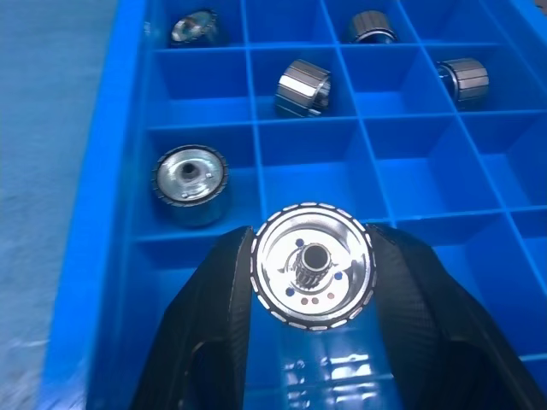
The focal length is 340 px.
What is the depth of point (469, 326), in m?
0.062
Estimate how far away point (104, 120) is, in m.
0.127
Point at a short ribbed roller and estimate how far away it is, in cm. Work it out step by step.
Pixel: (304, 83)
Edges: (277, 86), (329, 91)
Span in pixels = sqrt((329 - 277)^2 + (91 - 86)^2) = 52 px
Physical span: about 3.0 cm
Distance from the camera = focal length * physical span / span in pixels = 340 * 3.0 / 52 = 19.6 cm
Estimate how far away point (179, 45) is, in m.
0.203
